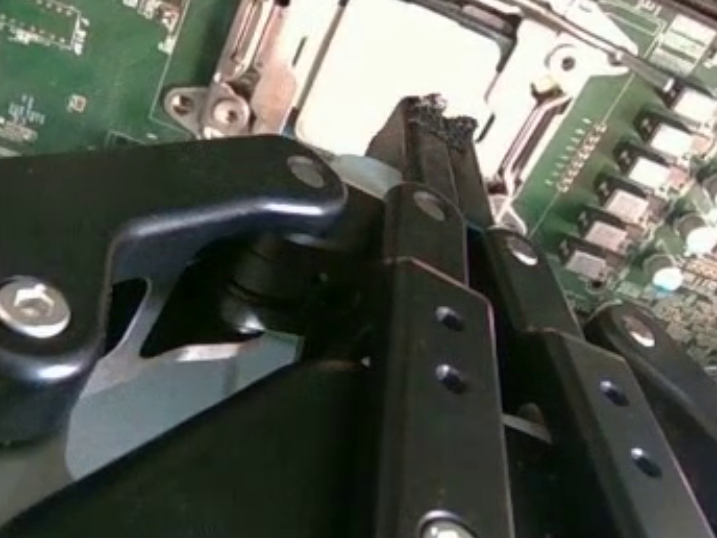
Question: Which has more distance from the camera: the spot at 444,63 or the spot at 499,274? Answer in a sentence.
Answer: From the camera's viewpoint, the farther of the spot at 499,274 and the spot at 444,63 is the spot at 444,63.

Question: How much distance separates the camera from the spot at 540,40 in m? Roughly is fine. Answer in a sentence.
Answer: By my estimate, the spot at 540,40 is 0.19 m from the camera.

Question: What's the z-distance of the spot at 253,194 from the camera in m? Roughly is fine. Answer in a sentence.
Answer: Seen from the camera, the spot at 253,194 lies at a depth of 0.10 m.

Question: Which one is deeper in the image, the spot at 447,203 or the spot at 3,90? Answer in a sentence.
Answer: Of the spot at 3,90 and the spot at 447,203, the more remote from the camera is the spot at 3,90.

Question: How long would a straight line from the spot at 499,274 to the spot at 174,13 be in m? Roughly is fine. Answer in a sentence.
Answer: The spot at 174,13 lies at a distance from the spot at 499,274 of about 0.12 m.

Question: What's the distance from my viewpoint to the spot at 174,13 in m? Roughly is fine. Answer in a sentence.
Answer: The picture puts the spot at 174,13 at a depth of 0.20 m.

